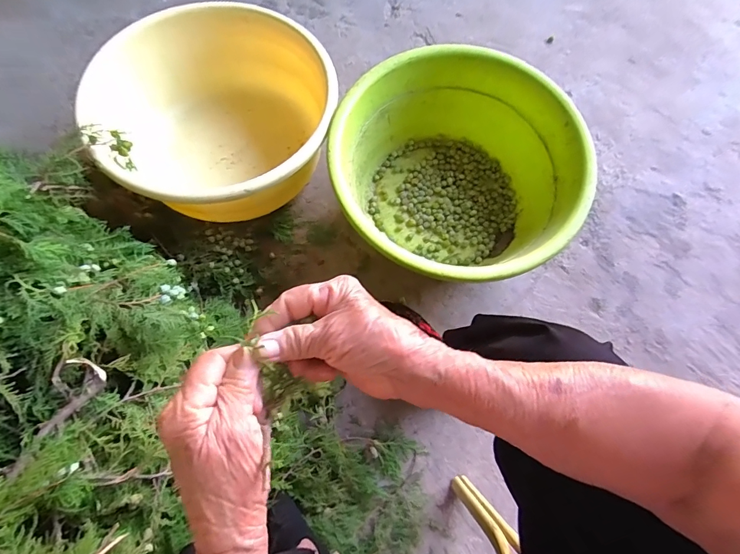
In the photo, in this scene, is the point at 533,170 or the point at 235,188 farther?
the point at 533,170

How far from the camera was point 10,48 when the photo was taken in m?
0.901

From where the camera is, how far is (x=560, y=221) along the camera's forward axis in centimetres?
65.5

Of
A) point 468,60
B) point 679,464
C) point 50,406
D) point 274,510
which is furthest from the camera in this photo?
point 468,60

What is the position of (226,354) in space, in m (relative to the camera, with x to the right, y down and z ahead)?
(-0.093, 0.050, 0.250)

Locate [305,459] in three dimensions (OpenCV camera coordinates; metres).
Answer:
(-0.106, 0.300, 0.631)

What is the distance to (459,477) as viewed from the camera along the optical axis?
2.182 feet

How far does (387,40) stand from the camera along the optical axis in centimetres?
94.7

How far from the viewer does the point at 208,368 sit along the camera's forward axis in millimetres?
237

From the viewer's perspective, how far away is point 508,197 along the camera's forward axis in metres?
0.812

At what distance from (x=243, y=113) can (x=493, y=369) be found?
807 mm

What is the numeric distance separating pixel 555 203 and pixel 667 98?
51.2cm

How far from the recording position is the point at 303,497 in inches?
24.95

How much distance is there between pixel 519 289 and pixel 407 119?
42.7cm

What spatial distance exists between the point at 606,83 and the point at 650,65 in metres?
0.108

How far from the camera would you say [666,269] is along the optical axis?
802mm

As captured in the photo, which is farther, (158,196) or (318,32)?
(318,32)

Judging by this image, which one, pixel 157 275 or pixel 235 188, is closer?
pixel 157 275

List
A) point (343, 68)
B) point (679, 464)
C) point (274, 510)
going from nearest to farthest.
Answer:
point (679, 464)
point (274, 510)
point (343, 68)

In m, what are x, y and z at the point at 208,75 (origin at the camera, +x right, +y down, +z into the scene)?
(-0.333, -0.417, 0.792)

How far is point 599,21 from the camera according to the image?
97.7 cm

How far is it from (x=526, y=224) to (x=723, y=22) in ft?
2.774

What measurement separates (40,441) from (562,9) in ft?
4.419
